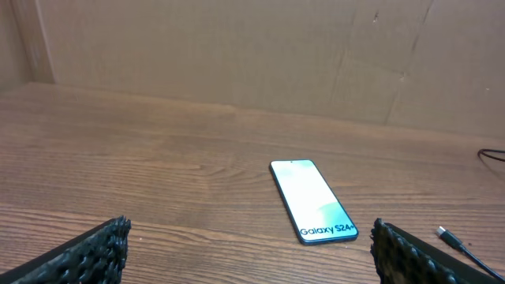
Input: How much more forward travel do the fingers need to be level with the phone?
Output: approximately 17.1 cm
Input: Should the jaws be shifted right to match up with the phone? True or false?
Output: true
